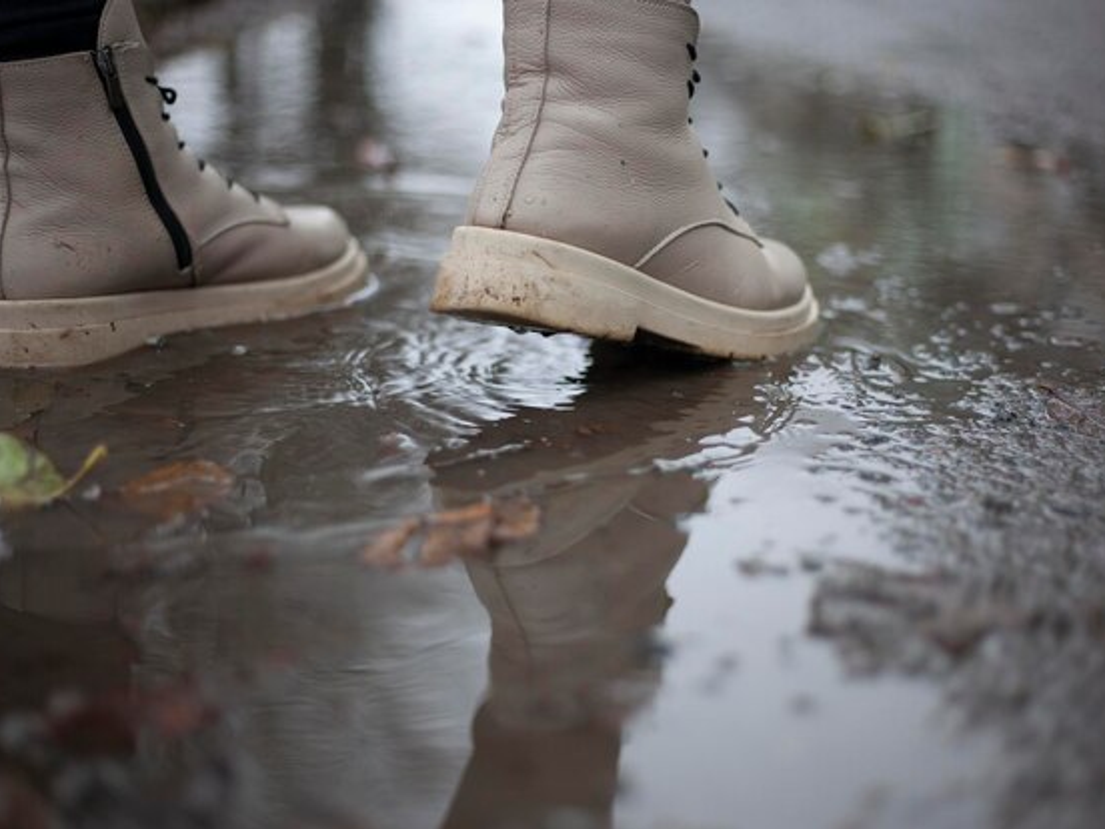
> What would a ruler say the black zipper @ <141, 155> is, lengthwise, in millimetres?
161 millimetres.
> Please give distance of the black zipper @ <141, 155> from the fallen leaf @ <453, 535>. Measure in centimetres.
44.0 centimetres.
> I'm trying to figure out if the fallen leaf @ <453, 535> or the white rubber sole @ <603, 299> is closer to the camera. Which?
The fallen leaf.
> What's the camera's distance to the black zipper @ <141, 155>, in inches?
51.5 inches.
